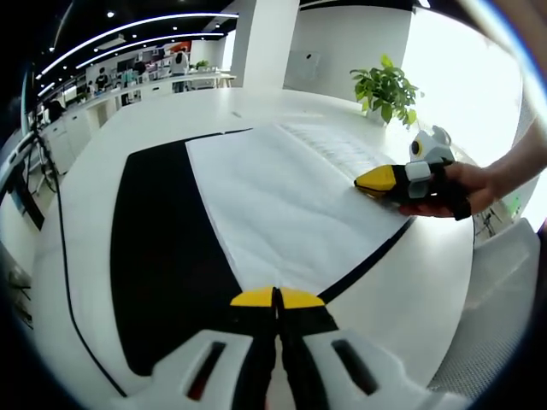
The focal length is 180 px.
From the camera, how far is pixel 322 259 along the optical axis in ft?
0.482

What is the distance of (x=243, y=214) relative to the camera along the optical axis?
0.173 metres

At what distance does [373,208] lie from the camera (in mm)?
200

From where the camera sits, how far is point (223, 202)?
183 millimetres

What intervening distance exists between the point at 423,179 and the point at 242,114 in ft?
1.407

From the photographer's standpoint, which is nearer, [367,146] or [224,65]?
[367,146]

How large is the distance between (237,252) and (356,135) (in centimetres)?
47.0

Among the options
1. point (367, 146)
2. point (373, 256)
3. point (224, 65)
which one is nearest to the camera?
point (373, 256)

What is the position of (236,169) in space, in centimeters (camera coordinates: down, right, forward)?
(-4.6, -5.2, 22.7)

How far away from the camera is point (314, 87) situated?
8.802ft

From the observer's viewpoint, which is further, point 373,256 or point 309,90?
point 309,90

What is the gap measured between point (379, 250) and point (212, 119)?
421 mm

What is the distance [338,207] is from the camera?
19.3 centimetres

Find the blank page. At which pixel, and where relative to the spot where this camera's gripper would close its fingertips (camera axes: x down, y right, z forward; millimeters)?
(282,206), offset (-57, 3, 72)

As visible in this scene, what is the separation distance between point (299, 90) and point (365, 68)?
143.7 centimetres

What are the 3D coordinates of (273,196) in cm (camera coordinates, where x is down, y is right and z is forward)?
(-1.0, -0.3, 19.7)

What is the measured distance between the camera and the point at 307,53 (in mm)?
2411

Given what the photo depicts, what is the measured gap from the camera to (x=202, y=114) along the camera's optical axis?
0.408m
